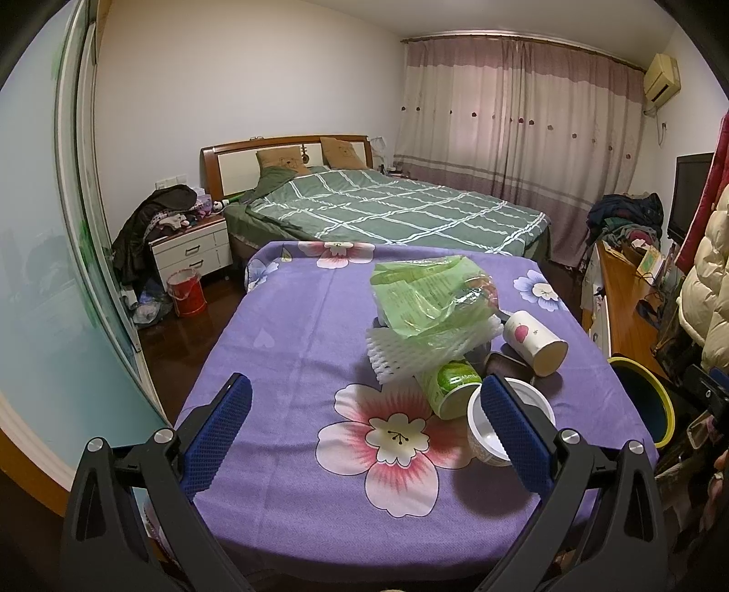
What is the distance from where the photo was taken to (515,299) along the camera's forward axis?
18.82 inches

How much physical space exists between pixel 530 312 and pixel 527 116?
2938mm

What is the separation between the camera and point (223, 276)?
1959mm

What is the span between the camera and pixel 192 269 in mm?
1639

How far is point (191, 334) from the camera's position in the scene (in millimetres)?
1449

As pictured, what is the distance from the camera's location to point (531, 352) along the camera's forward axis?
292 mm

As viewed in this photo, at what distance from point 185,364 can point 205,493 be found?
1.340 m

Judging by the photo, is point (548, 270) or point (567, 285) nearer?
point (567, 285)

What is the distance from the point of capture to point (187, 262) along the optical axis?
1632 mm

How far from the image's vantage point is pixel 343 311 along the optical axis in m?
0.439

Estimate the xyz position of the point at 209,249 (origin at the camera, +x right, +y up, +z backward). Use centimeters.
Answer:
(-106.1, 35.4, -173.8)

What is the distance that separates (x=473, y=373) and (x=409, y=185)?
248.4 centimetres

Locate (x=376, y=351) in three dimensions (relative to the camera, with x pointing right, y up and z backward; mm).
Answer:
(15, -53, -288)

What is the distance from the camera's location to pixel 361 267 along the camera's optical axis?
0.569 meters

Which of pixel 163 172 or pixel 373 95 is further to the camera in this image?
pixel 373 95

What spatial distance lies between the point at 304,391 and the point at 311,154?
2.613m

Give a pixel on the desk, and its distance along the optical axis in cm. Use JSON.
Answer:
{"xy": [283, 345], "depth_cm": 36.7}
